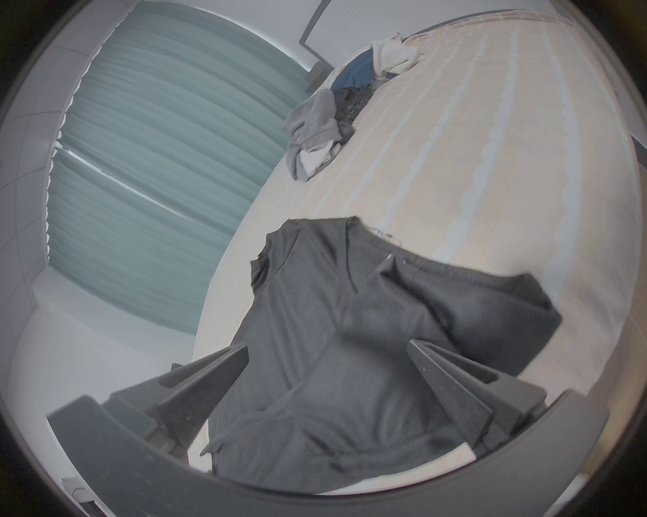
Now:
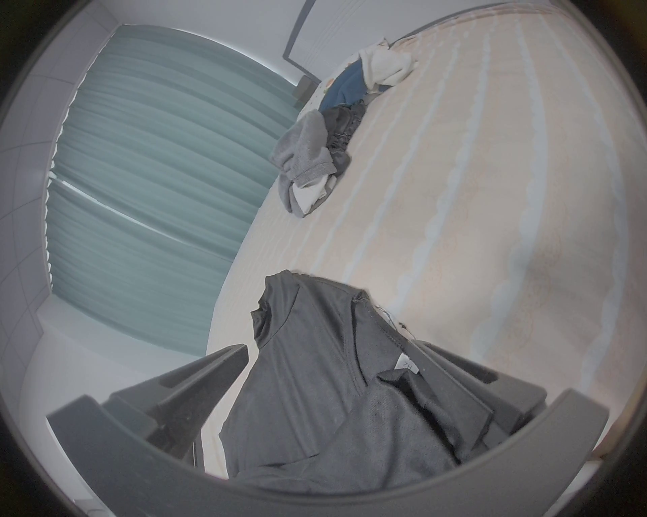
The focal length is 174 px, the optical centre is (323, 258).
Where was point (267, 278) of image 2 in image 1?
[268, 235]
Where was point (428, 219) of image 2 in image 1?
[412, 161]
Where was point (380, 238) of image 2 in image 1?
[374, 180]
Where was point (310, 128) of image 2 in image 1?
[321, 102]
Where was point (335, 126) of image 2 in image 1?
[344, 103]
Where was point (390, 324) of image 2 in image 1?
[378, 237]
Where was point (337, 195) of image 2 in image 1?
[340, 158]
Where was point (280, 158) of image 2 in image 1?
[291, 127]
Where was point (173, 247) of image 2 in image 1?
[174, 221]
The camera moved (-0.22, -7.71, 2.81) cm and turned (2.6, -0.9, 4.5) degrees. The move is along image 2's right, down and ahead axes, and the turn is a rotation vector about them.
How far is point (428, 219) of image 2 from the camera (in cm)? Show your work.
Same point in image 1: (412, 161)
Lens distortion: too large to triangulate
Estimated depth: about 15.1 cm
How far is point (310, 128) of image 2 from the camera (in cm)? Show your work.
Same point in image 1: (321, 102)
Lens distortion: too large to triangulate
Estimated depth: about 31.2 cm
